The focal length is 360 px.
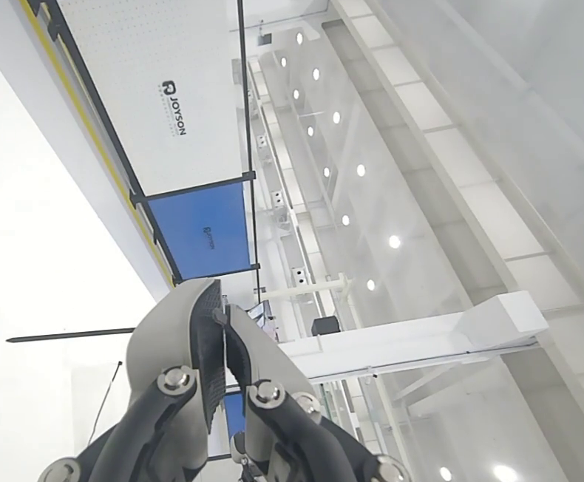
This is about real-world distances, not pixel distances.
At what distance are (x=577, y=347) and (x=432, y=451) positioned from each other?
2107mm

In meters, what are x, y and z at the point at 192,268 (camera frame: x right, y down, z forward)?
(-0.964, 0.262, 3.148)

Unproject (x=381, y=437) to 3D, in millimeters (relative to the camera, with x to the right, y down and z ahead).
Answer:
(1200, 2599, 4355)

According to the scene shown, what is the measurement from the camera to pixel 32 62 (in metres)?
1.584

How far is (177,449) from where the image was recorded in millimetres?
78

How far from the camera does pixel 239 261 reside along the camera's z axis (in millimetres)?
3228

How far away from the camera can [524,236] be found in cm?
344.4

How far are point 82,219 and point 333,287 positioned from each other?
4.541 m

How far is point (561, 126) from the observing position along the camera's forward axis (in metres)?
3.202

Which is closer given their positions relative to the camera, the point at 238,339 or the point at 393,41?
the point at 238,339

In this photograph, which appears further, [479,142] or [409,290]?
[409,290]

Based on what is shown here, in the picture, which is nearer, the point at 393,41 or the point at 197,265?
the point at 197,265

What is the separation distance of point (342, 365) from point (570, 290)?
1.916 meters

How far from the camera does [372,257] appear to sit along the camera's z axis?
4.962 meters

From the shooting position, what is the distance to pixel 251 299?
3.581 metres

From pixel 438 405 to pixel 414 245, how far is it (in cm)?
189.6

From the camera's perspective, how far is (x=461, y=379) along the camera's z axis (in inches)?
149.01

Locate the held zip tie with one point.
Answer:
(73, 335)
